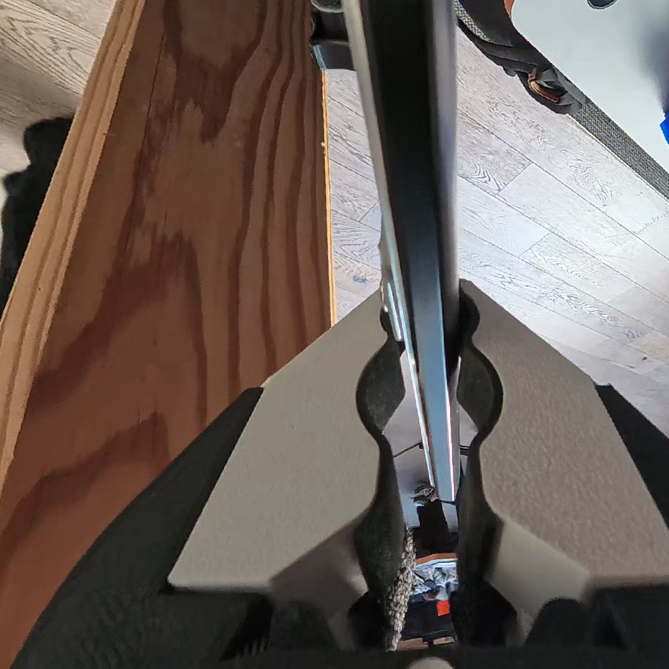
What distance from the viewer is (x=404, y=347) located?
0.371 ft

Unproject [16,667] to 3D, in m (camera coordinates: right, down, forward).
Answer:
(-0.033, 0.036, 0.065)

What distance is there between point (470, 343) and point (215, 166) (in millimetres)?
304

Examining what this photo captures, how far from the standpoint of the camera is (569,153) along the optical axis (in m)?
1.434

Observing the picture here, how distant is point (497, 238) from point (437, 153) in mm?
1796

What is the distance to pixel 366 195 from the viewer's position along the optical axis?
1595 millimetres

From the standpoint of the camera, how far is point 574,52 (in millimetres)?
474

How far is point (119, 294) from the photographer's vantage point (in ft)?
0.936

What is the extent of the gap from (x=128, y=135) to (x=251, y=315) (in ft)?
0.425

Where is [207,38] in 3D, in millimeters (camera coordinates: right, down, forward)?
(-90, -230, 428)

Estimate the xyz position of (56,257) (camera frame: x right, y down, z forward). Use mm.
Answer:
(-127, -38, 282)

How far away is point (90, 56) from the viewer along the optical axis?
1263mm

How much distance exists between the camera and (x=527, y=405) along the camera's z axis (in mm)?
86

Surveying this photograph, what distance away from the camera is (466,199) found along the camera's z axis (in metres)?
1.596

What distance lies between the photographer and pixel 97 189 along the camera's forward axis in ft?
1.010

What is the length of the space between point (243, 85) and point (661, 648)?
17.76 inches
